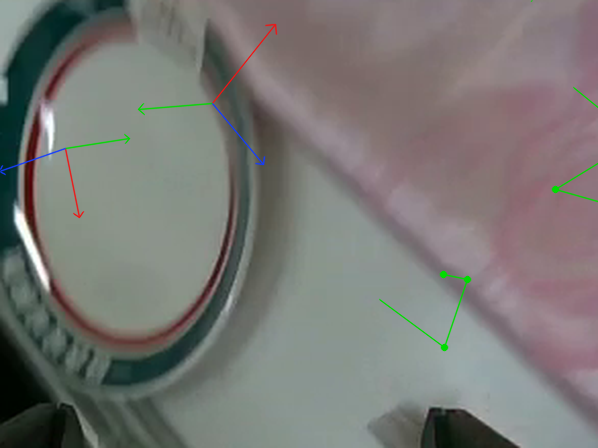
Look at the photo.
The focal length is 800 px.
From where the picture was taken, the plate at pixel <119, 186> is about 41.0 centimeters away.
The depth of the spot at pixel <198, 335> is 35.8 centimeters.
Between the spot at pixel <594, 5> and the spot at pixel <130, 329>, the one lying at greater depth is the spot at pixel <130, 329>.
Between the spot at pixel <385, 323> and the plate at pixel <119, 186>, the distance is 16.7 centimeters.
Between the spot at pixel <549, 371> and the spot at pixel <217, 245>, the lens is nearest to the spot at pixel <549, 371>.
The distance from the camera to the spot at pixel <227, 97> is 35.9 centimeters.
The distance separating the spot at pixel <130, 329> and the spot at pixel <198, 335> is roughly 6.1 centimeters.
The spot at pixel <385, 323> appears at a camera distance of 31.6 centimeters.
